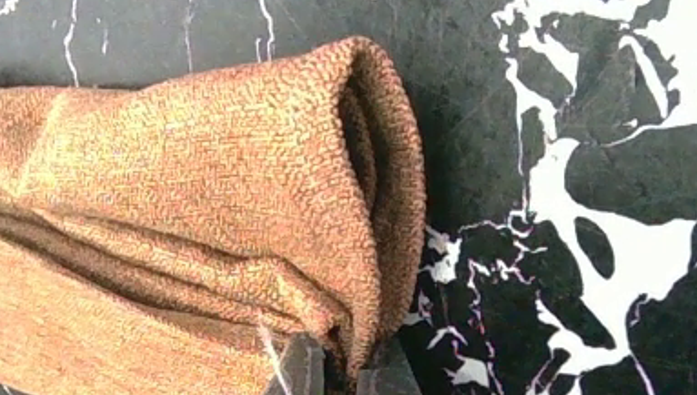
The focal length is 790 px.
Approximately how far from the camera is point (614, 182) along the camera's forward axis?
0.11 m

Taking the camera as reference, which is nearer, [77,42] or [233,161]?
[233,161]

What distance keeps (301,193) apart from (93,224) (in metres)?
0.06

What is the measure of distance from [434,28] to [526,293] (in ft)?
0.15

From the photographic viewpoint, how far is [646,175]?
0.11 metres

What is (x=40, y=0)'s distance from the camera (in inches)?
8.00

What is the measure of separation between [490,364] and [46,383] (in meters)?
0.12

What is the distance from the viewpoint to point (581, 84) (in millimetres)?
114

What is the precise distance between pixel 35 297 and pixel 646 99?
148mm

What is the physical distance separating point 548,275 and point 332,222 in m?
0.04

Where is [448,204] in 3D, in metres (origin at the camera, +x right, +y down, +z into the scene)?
(0.017, 0.001, 0.134)

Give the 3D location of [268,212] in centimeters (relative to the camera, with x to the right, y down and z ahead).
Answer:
(-1.3, 0.3, 13.5)

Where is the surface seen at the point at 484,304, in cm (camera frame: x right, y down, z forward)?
(2.4, 1.8, 13.4)

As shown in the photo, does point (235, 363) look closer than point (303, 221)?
No

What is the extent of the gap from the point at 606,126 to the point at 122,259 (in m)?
0.11

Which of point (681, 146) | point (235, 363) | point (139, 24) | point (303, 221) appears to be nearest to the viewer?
point (681, 146)

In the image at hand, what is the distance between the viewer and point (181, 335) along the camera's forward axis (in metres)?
0.16

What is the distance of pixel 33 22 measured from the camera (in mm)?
207

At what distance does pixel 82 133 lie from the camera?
6.31 inches

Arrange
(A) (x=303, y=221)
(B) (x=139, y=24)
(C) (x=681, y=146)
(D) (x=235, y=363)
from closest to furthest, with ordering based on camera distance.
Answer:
(C) (x=681, y=146) → (A) (x=303, y=221) → (D) (x=235, y=363) → (B) (x=139, y=24)

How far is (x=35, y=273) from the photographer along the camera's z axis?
18.7 cm

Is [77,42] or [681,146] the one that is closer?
[681,146]

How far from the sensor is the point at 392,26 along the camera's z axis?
0.13m
